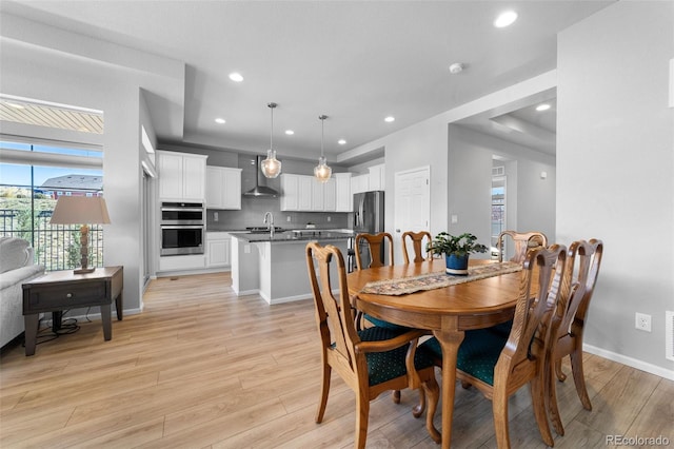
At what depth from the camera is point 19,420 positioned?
1540mm

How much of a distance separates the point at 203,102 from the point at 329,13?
8.36ft

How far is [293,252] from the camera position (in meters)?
3.76

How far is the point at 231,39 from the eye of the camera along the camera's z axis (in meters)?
2.55

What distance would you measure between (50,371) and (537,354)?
3.20 m

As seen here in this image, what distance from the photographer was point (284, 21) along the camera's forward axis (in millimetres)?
2324

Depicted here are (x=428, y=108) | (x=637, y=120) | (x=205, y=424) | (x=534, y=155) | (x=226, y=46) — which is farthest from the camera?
(x=534, y=155)

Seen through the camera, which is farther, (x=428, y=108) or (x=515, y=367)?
(x=428, y=108)

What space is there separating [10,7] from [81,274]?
225cm

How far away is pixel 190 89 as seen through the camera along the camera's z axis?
11.6 feet

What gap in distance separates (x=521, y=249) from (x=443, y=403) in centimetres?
191

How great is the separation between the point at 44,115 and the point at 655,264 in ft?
18.7

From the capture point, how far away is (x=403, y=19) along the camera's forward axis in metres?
2.30

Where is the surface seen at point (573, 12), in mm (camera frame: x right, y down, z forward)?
(1943, -1744, 2242)

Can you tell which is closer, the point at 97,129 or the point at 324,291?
the point at 324,291

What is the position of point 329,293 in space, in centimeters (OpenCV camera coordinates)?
(-4, 33, 130)

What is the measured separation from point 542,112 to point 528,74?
1.75 m

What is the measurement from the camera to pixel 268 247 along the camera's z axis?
3.65 m

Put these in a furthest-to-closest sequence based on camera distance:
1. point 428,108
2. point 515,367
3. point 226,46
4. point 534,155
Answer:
1. point 534,155
2. point 428,108
3. point 226,46
4. point 515,367

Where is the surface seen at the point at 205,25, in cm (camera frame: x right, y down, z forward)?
(-114, -173, 237)

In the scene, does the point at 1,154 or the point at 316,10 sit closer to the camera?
the point at 316,10

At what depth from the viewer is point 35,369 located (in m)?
2.04

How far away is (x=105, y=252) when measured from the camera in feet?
9.96
